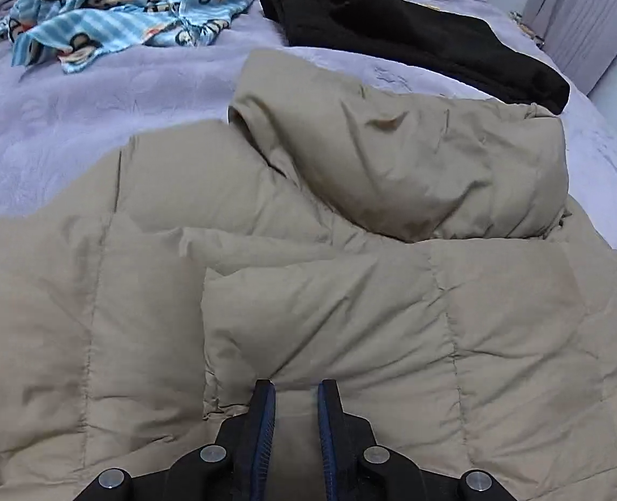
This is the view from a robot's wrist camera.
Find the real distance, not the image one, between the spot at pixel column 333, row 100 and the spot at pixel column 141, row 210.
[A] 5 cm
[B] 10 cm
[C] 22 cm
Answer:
[B]
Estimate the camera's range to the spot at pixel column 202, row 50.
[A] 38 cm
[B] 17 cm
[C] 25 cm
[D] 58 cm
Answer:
[C]
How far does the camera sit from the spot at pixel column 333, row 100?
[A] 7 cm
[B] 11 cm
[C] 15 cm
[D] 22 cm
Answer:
[C]
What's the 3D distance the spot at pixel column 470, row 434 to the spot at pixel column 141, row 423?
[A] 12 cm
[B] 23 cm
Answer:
[A]
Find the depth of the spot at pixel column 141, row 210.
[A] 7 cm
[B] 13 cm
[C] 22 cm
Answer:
[B]
